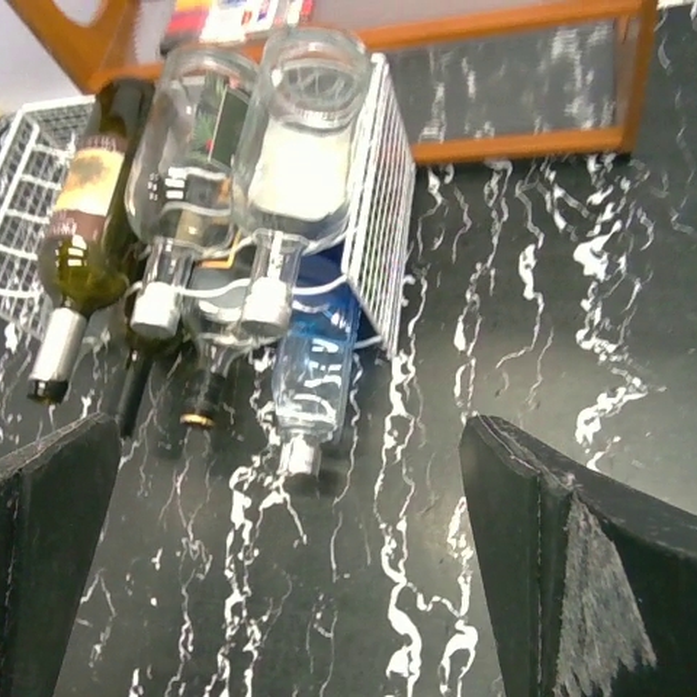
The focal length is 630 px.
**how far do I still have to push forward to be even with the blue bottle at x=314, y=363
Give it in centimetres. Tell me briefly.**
About 23.1 cm, forward only.

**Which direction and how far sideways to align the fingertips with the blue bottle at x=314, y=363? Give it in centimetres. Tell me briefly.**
Best guess: 0.4 cm to the right.

